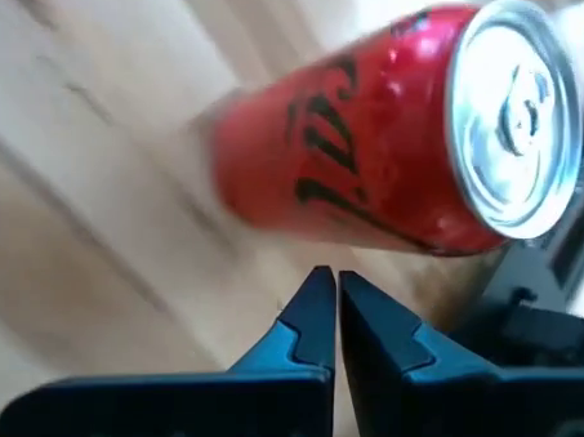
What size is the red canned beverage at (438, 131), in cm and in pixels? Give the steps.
Real size: about 13.3 cm
Edges: (214, 160), (579, 114)
Apparent size = sqrt((579 - 214)^2 + (160 - 114)^2) = 368 px
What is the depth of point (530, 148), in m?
0.102
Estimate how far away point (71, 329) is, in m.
0.154
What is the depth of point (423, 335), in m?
0.068
